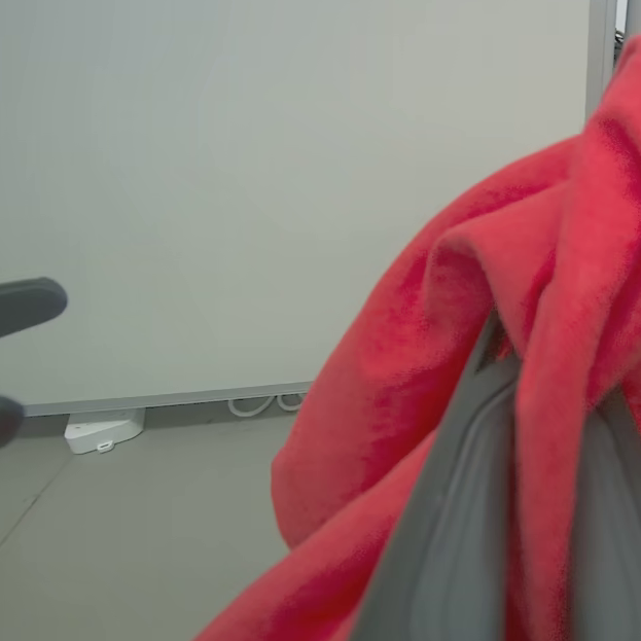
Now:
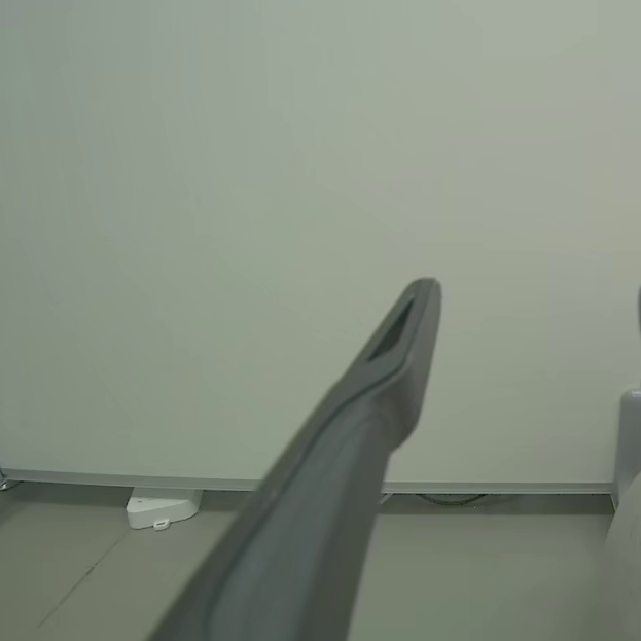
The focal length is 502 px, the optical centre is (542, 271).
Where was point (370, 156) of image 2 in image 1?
[254, 23]
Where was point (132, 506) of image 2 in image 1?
[70, 433]
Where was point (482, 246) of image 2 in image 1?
[397, 122]
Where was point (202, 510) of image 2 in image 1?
[146, 429]
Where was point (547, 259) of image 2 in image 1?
[471, 133]
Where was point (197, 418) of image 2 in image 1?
[117, 335]
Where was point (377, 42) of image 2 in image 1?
out of view
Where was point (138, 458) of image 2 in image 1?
[63, 383]
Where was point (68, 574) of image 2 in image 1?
[14, 504]
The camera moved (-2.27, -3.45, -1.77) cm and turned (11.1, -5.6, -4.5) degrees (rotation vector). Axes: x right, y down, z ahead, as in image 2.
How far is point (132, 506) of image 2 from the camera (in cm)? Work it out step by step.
Same point in image 1: (70, 433)
Lens distortion: too large to triangulate
Depth by eye ~ 72.0 cm
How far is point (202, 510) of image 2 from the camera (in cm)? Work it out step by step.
Same point in image 1: (146, 429)
Lens distortion: too large to triangulate
Depth by eye ~ 76.0 cm
